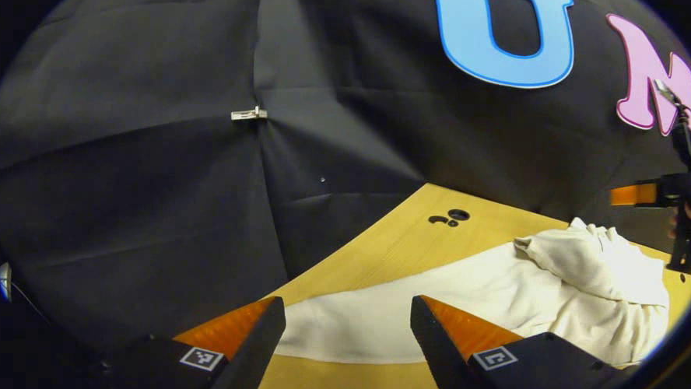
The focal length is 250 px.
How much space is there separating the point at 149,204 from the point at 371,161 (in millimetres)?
602

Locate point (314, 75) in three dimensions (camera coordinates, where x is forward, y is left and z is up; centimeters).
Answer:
(60.9, 8.6, 36.9)

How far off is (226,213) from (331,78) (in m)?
0.503

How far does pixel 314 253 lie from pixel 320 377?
1.899ft

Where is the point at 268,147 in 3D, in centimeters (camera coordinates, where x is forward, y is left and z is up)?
(65.0, 21.3, 14.6)

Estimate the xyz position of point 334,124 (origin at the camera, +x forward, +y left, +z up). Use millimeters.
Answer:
(658, 31, 219)

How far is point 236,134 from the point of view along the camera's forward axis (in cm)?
58.1

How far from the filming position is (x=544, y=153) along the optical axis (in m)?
0.424

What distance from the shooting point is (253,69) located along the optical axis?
1.815 ft

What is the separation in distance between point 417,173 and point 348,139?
23.0 cm

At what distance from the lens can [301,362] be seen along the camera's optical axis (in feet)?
0.716

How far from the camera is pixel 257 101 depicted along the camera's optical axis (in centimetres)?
59.4

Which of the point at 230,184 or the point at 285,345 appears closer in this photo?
the point at 285,345

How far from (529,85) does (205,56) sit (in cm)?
72.7

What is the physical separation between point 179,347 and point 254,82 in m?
0.674

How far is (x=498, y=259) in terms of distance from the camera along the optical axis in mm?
377

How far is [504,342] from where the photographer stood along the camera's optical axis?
7.4cm

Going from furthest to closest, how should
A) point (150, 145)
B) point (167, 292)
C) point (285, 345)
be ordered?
point (167, 292)
point (150, 145)
point (285, 345)

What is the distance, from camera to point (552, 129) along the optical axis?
0.378 meters

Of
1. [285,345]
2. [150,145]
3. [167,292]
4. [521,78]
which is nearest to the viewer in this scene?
[285,345]

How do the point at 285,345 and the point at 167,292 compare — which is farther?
the point at 167,292

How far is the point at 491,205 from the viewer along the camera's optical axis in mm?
576
